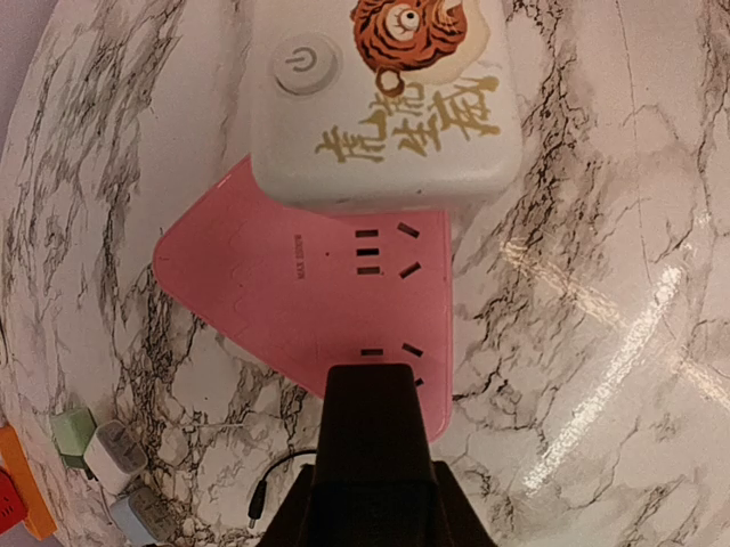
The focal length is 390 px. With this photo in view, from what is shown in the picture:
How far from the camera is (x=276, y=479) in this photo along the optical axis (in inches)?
7.72

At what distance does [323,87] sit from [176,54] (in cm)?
18.3

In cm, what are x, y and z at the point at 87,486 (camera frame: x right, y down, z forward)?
(-27.4, 19.6, 26.4)

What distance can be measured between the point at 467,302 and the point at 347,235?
61 millimetres

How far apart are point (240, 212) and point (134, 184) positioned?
12.2 centimetres

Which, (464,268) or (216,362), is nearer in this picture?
(464,268)

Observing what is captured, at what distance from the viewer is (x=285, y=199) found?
0.075 metres

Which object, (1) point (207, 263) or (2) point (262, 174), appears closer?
(2) point (262, 174)

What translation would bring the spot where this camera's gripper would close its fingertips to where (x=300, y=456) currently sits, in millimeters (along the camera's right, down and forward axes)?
(-39, 40, 96)

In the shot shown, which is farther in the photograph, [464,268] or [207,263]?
[464,268]

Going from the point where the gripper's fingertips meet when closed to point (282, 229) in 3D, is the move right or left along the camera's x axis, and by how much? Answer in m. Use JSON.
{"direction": "left", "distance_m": 0.032}

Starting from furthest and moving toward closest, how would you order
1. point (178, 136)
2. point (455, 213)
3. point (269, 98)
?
1. point (178, 136)
2. point (455, 213)
3. point (269, 98)

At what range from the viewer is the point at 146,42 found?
18.6 cm

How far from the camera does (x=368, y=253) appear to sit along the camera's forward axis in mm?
131

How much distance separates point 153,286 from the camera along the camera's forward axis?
20.2cm

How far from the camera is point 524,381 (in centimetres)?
15.6

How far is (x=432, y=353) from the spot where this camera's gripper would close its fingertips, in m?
0.053

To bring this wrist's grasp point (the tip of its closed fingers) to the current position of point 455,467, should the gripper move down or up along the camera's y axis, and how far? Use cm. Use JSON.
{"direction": "down", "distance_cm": 3.7}

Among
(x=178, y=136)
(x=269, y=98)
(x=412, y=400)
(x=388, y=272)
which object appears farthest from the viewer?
(x=178, y=136)

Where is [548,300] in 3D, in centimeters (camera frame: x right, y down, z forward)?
(7.3, 0.8, 14.9)

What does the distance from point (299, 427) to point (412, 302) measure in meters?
0.102

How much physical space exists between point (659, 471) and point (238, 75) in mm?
297

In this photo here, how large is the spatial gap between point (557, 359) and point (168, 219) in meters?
0.210

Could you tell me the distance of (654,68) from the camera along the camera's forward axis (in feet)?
0.402

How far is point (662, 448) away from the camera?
14.0cm

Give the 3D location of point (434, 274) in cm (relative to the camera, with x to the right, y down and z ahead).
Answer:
(2.1, -0.3, 13.0)

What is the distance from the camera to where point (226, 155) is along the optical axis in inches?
7.06
